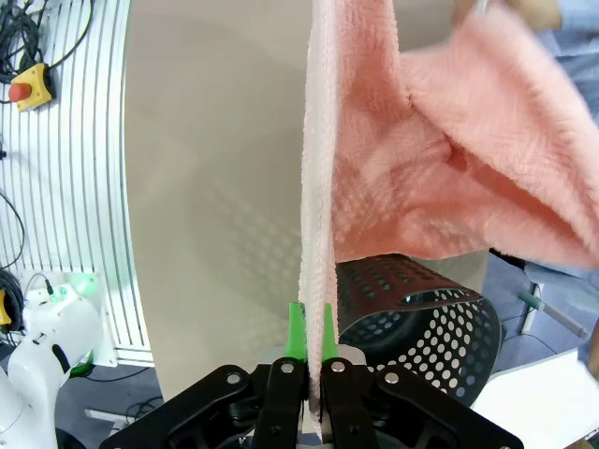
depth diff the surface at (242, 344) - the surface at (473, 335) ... 4.8 in.
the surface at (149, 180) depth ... 17.9 in.
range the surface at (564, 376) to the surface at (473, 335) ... 26.3 in.
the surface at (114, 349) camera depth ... 26.5 in.
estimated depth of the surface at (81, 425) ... 66.2 in.
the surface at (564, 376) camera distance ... 27.8 in.
